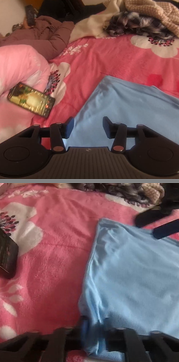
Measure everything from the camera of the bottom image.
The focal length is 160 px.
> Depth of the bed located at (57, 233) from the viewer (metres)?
Close to 0.273m.
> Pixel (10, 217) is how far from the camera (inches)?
11.6in from the camera.
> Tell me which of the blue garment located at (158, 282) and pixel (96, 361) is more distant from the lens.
The blue garment located at (158, 282) is the more distant one.
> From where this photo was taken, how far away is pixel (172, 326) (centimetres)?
Estimated at 17.5cm.
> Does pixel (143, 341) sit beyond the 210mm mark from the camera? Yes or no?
no
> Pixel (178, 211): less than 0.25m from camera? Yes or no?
no
